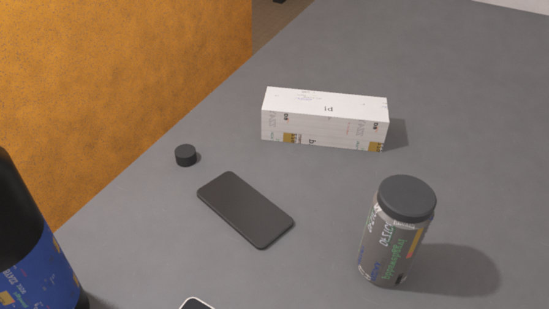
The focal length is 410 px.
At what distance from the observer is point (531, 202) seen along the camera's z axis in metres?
0.632

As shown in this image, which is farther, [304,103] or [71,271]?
[304,103]

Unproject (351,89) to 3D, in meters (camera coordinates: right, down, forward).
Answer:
(0.158, -0.133, 0.846)

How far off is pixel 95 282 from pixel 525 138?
73.7 centimetres

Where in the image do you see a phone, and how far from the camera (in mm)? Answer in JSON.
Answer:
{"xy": [245, 209], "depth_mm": 594}

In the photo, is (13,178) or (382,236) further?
(382,236)

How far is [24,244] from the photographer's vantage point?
0.355 m

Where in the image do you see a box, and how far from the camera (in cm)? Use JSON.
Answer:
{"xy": [325, 119], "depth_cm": 67.4}

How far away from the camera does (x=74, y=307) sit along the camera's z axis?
0.446 m

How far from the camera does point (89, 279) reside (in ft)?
1.690

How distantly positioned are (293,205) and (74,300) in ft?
1.010

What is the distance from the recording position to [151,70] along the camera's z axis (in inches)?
46.62

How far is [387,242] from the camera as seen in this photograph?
0.459m

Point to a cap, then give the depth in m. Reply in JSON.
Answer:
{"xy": [185, 155], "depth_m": 0.657}

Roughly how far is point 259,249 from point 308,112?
0.796 feet

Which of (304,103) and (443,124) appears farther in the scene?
(443,124)

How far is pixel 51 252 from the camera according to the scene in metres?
0.394

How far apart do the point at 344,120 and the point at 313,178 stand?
0.352 ft

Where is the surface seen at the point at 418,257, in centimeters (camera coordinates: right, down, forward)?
(19.2, 13.7, 55.3)

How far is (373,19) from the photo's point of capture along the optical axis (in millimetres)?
1098

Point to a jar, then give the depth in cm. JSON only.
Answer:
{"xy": [395, 228], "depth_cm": 44.0}
